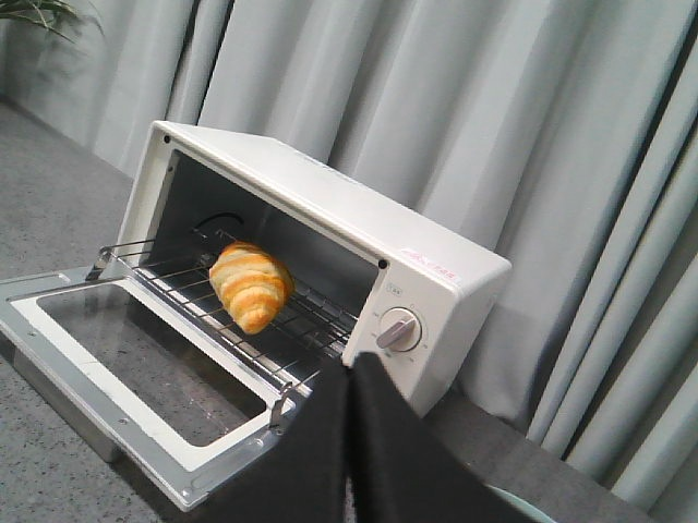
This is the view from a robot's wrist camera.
Please determine whether point (x=515, y=450) is closer to the camera than point (x=382, y=391). Answer yes or no.
No.

Between point (x=346, y=391) and point (x=581, y=214), which is nearer the lens?
Point (x=346, y=391) is in front.

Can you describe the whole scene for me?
A small white toaster oven sits on a speckled grey surface with its door open and a croissant on the wire rack inside. Light grey curtains hang behind it, and a bit of green plant shows in the top left corner. A dark, blurry shape, probably part of the gripper, covers the bottom middle of the view.

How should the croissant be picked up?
Gently, by its sides, without squeezing hard.

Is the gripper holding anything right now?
Nothing that can be seen.

Is the oven seen at (x=436, y=283) more than 0.7 meters from where the picture was taken? Answer yes or no.
No.

